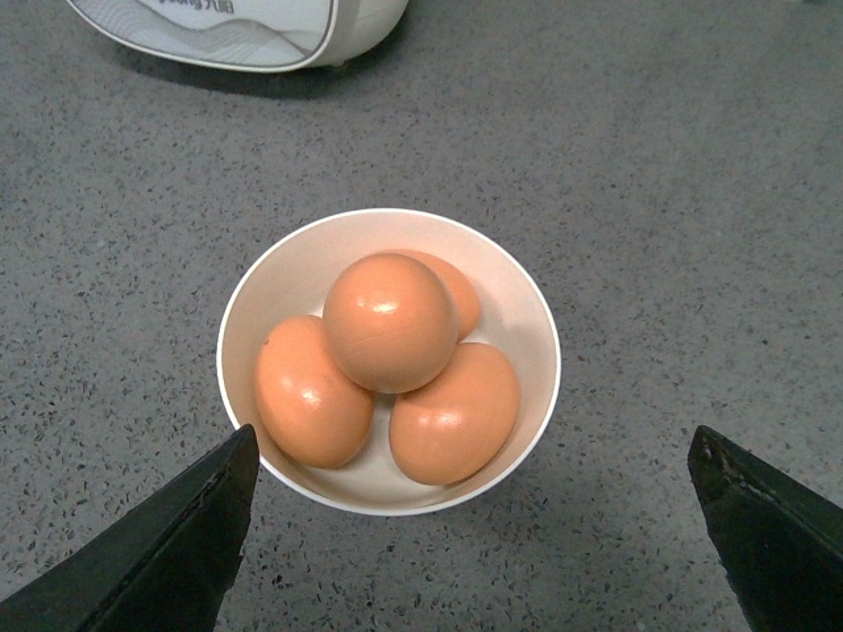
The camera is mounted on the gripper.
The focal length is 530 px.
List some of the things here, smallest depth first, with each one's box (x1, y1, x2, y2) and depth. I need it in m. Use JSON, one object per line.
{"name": "brown egg", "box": [323, 253, 458, 394], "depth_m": 0.154}
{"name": "brown egg", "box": [254, 316, 374, 469], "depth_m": 0.176}
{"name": "brown egg", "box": [389, 342, 520, 485], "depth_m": 0.177}
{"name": "brown egg", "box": [394, 249, 481, 341], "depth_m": 0.209}
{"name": "white bowl", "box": [216, 208, 561, 516], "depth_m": 0.209}
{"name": "white kitchen appliance", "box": [68, 0, 408, 72], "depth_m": 0.272}

